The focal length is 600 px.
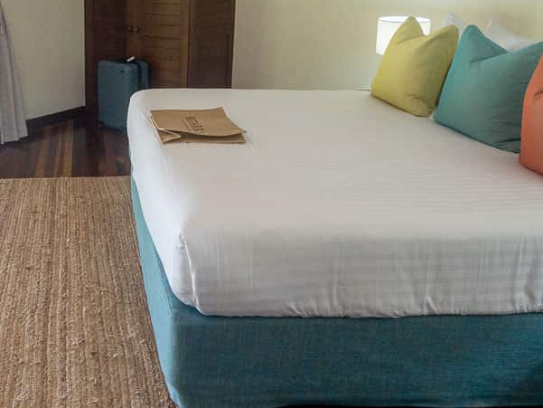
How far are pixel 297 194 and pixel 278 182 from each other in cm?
11

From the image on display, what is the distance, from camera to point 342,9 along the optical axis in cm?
424

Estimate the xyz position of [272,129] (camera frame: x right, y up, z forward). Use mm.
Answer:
(-12, 305, 2494)

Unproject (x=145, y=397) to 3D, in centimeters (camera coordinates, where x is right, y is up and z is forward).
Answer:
(-39, -57, 183)

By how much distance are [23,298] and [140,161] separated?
0.69 m

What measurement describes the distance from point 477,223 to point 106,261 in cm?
144

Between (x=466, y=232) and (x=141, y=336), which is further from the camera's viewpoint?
(x=141, y=336)

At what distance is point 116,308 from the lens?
7.30ft

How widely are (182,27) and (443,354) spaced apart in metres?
2.94

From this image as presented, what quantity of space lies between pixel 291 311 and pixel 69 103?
3.47 metres

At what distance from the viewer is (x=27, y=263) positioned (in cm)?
241

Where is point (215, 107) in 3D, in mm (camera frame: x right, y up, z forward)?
(-264, 440, 2724)

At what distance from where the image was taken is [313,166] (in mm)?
2118

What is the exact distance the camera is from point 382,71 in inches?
124

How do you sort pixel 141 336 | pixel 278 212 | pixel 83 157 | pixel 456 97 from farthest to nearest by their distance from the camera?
pixel 83 157
pixel 456 97
pixel 141 336
pixel 278 212

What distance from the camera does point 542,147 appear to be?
2209 mm

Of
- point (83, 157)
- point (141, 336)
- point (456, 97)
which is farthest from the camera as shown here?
point (83, 157)

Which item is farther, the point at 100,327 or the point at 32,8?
the point at 32,8

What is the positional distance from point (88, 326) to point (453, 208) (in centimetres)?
123

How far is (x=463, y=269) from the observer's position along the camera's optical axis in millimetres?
1777

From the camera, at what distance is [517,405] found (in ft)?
6.72

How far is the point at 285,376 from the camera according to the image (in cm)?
178
